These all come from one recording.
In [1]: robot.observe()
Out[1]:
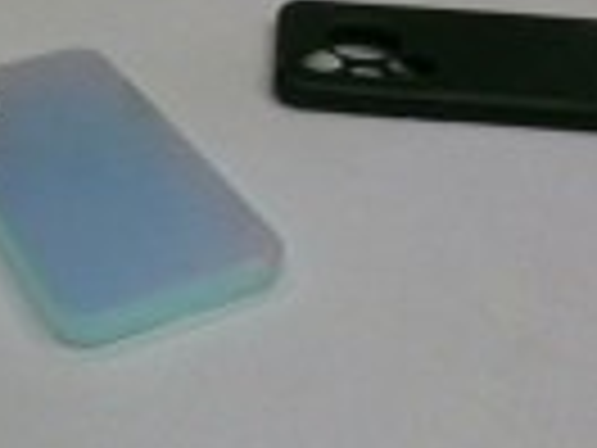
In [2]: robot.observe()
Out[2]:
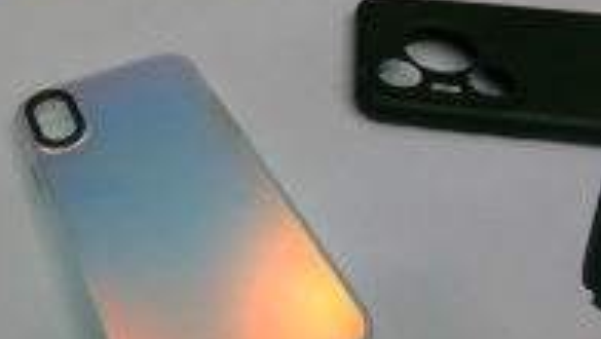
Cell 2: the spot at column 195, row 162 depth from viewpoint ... 23 centimeters
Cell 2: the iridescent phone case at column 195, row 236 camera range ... 22 centimeters
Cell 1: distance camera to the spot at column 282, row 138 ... 36 centimeters
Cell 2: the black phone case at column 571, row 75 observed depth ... 28 centimeters
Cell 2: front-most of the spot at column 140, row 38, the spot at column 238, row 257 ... the spot at column 238, row 257
